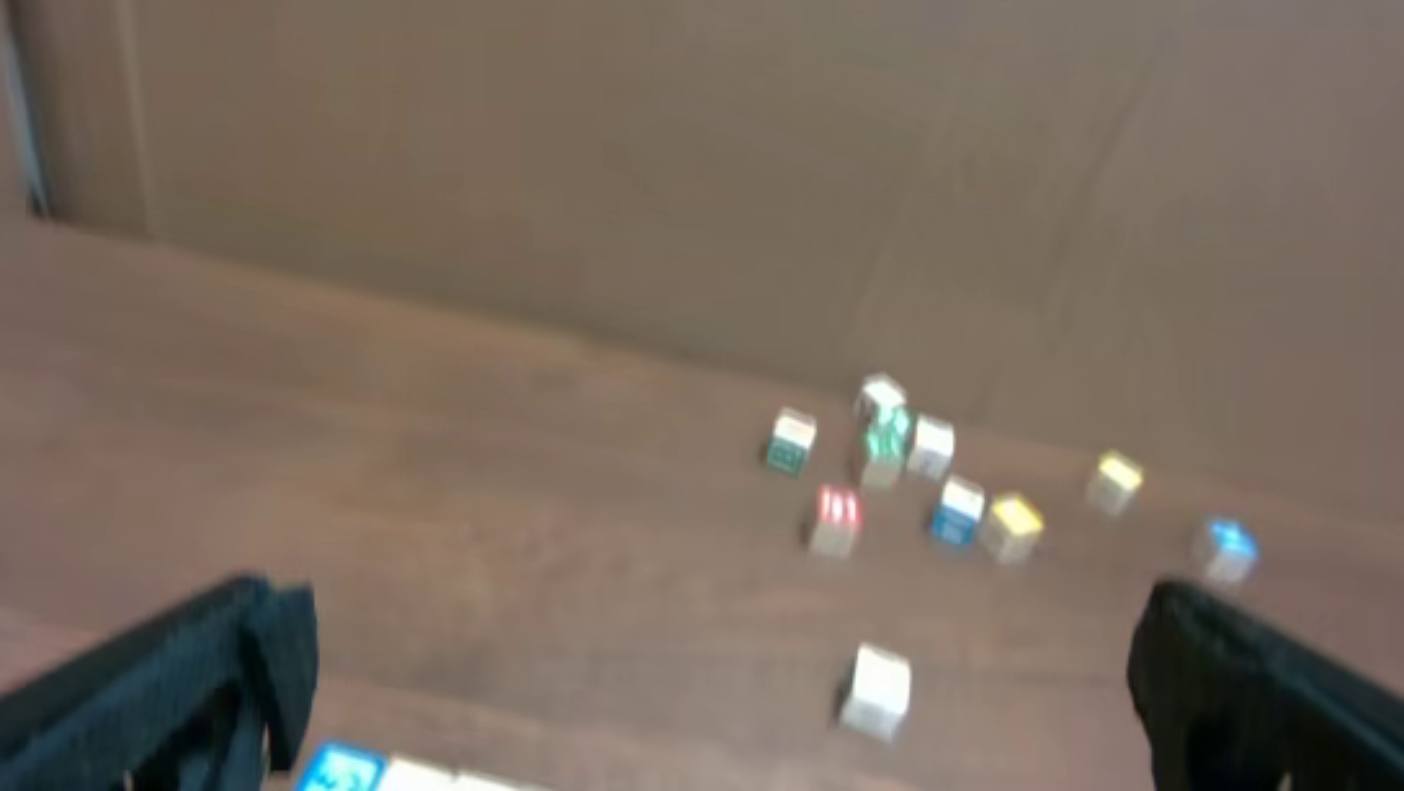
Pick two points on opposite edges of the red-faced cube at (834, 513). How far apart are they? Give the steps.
Real size ≈ 4.6 cm
Opposite edges: (834, 488), (834, 555)
Apparent size = 555 − 488 = 67 px
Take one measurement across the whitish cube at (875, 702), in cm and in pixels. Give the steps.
Real size ≈ 4.4 cm
Opposite edges: (866, 732), (890, 653)
Apparent size = √((890 − 866)² + (732 − 653)²) = 83 px
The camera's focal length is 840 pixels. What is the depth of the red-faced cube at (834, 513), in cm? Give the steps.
Depth = focal length × real size / apparent size = 840 × 4.6 / 67 = 57.7 cm
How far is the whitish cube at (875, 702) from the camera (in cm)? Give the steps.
Depth = focal length × real size / apparent size = 840 × 4.4 / 83 = 44.5 cm
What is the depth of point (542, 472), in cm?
58.4
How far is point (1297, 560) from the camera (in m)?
0.697
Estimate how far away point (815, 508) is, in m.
0.580
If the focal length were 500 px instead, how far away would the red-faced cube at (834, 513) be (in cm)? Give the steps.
Depth = focal length × real size / apparent size = 500 × 4.6 / 67 = 34.3 cm
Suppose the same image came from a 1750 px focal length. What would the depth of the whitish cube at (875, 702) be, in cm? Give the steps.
Depth = focal length × real size / apparent size = 1750 × 4.4 / 83 = 92.8 cm
